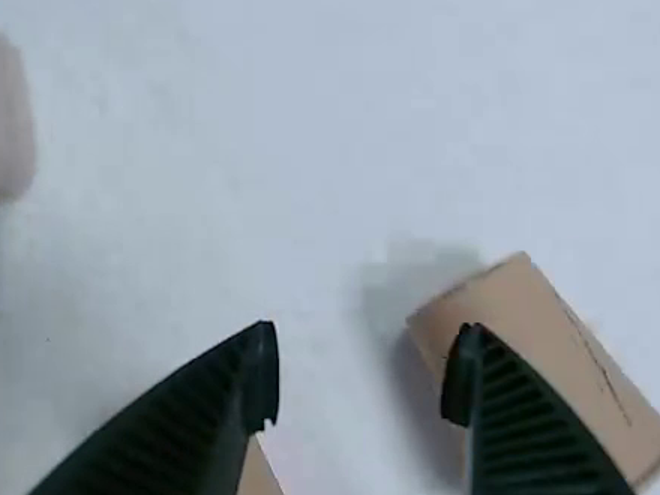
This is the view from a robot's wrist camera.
Estimate depth: pixel (x=213, y=297). No need to be exact. Use a full sentence.
Answer:
The distance between the lens and pixel (x=213, y=297) is 282 mm.
Find the depth of pixel (x=36, y=122). No need to be exact. Use a full sentence.
Answer:
Pixel (x=36, y=122) has a depth from the camera of 279 mm.
does pixel (x=261, y=111) sit further than 530 mm away from the lens
(yes/no)
Answer:
no
distance from camera to pixel (x=47, y=254)? No need to be exact. Use a full sentence.
Answer:
Judging by eye, pixel (x=47, y=254) is 280 mm from the camera.
So how far away from us is pixel (x=404, y=176) in this picture? No need to be exact. Use a full sentence.
Answer:
The distance from the camera to pixel (x=404, y=176) comes out to 284 mm.
how far away is pixel (x=561, y=245) from the camera in this shot
No need to be exact. Use a full sentence.
Answer:
The range from the camera to pixel (x=561, y=245) is 285 mm.
How far off is pixel (x=353, y=21) from whoever took this picture? No need to be exact. Use a full sentence.
Answer:
Pixel (x=353, y=21) appears at a camera distance of 282 mm.
